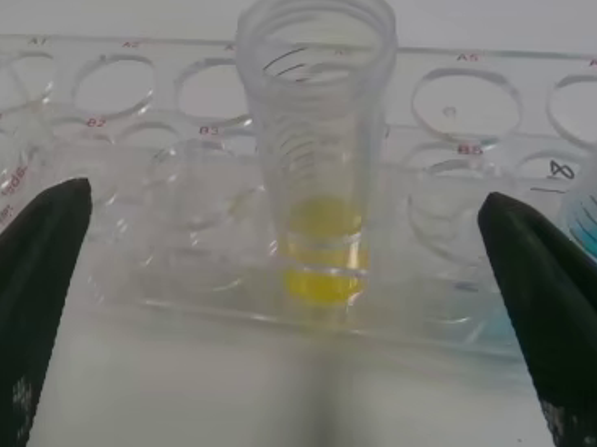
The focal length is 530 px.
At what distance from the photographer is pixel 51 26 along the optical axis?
29.2 centimetres

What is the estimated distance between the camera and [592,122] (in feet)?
0.801

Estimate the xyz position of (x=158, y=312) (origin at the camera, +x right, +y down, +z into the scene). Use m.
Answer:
(-0.054, 0.035, 0.199)

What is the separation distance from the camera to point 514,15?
11.12 inches

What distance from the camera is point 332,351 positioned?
0.191 m

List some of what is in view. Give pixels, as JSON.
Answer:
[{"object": "yellow tube", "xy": [316, 140]}, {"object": "rack", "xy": [130, 173]}]

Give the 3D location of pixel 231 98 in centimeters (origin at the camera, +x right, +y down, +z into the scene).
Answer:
(-3.3, -6.0, 25.3)

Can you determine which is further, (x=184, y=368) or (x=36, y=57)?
(x=36, y=57)

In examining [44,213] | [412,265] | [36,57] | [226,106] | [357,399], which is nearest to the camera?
[44,213]

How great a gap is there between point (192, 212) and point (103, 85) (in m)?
0.102

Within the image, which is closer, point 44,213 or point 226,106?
point 44,213

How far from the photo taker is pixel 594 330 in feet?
0.284

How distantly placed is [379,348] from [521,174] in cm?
9.7

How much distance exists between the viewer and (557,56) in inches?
10.48

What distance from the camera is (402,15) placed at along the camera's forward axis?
11.25 inches

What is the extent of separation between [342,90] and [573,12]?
225 millimetres

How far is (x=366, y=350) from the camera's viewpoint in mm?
191

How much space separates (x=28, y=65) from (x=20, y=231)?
0.223 m
